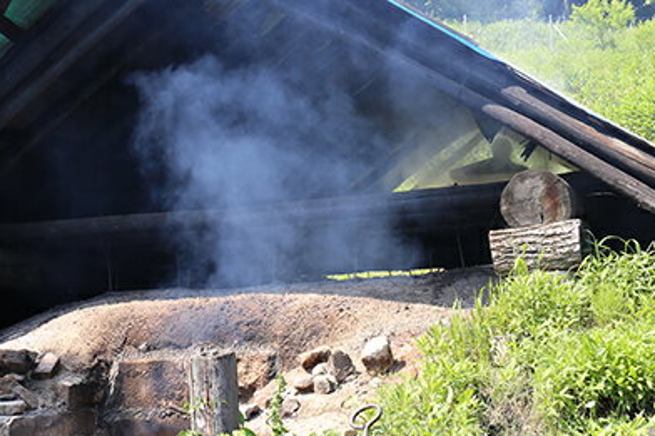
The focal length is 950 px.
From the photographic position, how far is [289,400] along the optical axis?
219 inches

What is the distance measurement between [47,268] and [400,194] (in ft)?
10.9

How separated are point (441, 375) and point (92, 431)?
8.41 feet

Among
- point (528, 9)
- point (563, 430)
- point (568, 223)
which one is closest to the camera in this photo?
point (563, 430)

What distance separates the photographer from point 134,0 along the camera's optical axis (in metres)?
6.81

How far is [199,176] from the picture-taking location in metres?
8.44

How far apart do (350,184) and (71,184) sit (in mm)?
2605

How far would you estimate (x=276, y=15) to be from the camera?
25.3 feet

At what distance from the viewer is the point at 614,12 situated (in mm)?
26303

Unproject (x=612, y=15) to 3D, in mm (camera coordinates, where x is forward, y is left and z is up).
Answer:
(26270, -7875, 5591)

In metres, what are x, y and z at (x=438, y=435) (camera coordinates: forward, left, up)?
(4.38, -0.51, -1.00)

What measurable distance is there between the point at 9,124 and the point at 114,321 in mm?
1711

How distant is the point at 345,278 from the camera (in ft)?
24.9

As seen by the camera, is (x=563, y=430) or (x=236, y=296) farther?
(x=236, y=296)

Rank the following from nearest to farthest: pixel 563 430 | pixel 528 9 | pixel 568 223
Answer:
pixel 563 430 → pixel 568 223 → pixel 528 9

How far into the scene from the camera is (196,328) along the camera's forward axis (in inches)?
251

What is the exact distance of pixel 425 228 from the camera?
7443mm

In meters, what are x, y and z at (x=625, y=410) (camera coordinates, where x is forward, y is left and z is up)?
(4.53, -1.42, -0.92)

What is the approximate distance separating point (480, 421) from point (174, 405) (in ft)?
6.92

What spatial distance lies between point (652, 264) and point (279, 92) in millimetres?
3711

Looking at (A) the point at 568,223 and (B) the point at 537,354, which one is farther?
(A) the point at 568,223

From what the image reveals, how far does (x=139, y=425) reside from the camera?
6075mm
